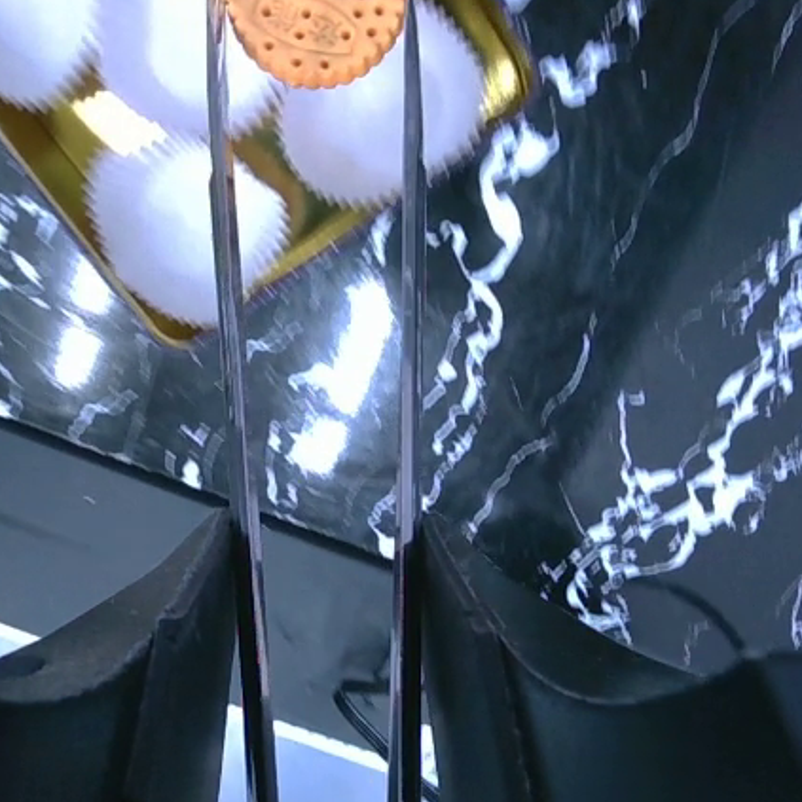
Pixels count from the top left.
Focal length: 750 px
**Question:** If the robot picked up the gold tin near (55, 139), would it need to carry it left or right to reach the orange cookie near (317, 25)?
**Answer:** right

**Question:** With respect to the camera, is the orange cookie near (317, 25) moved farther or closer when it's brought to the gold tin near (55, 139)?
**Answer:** farther

